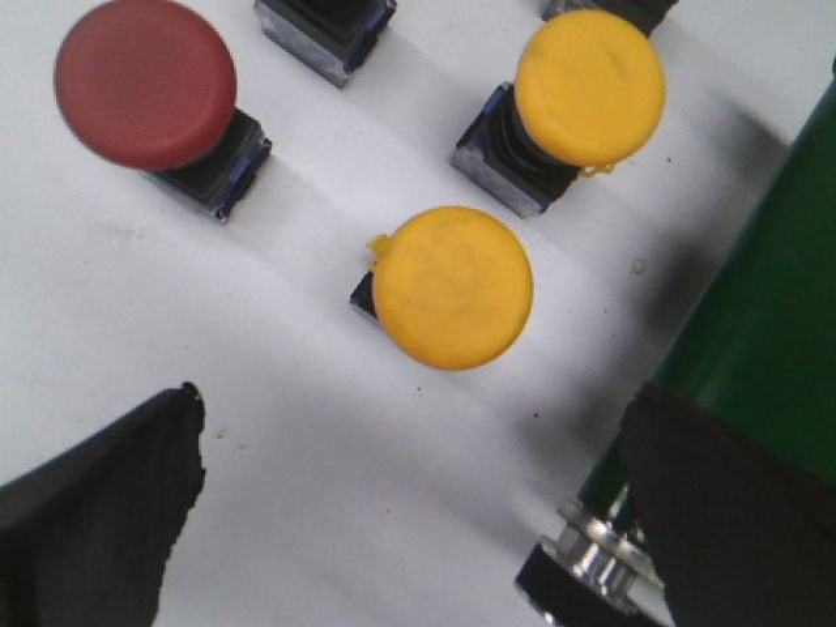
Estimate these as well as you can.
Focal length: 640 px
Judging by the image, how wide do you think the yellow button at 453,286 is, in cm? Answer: My estimate is 3.8 centimetres.
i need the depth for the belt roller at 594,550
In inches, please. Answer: It's roughly 6.2 inches from the lens.
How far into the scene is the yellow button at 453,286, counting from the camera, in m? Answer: Estimated at 0.151 metres.
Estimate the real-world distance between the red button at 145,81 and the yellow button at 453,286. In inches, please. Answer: Best guess: 3.2 inches.
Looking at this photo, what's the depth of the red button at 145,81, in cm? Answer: Close to 14.1 centimetres.
